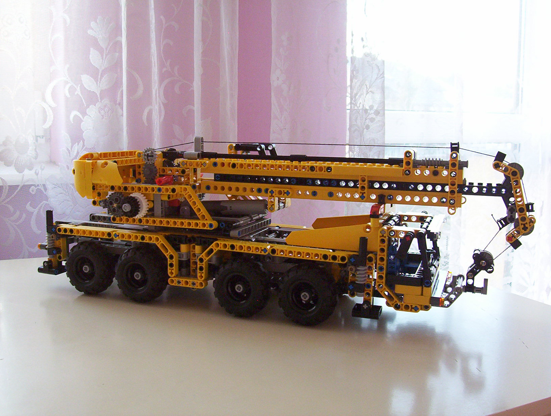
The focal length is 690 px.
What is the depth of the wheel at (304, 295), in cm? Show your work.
Edges: (307, 265), (307, 325)
Real span ≈ 5.4 cm
Span in the image = 325 - 265 = 60 px
Depth = focal length × real span / span in the image = 690 × 5.4 / 60 = 62.1 cm
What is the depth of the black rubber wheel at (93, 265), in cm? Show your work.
Edges: (90, 243), (90, 294)
Real span ≈ 5.2 cm
Span in the image = 294 - 243 = 51 px
Depth = focal length × real span / span in the image = 690 × 5.2 / 51 = 70.4 cm
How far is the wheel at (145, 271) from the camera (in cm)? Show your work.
Edges: (141, 246), (141, 302)
Real span ≈ 5.6 cm
Span in the image = 302 - 246 = 56 px
Depth = focal length × real span / span in the image = 690 × 5.6 / 56 = 69.0 cm
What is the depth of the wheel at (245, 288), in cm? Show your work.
Edges: (241, 259), (241, 317)
Real span ≈ 5.4 cm
Span in the image = 317 - 259 = 58 px
Depth = focal length × real span / span in the image = 690 × 5.4 / 58 = 64.2 cm
